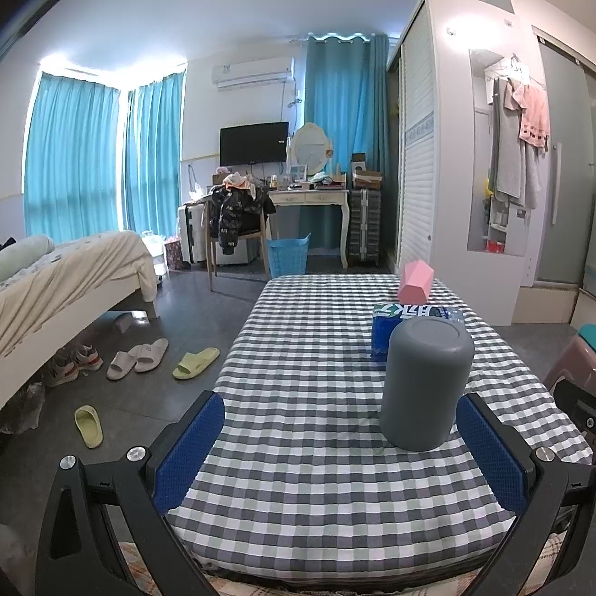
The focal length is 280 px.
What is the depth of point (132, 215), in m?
2.705
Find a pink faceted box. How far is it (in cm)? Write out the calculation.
Position in the image: (417, 276)
Edges: (400, 280), (431, 286)
Size in the image = sqrt((431 - 400)**2 + (286 - 280)**2) = 32 px
Real size ~ 5.6 cm
Depth = focal length * real size / size in the image = 280 * 5.6 / 32 = 49.0 cm
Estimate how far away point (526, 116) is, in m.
0.920
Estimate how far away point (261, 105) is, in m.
2.211
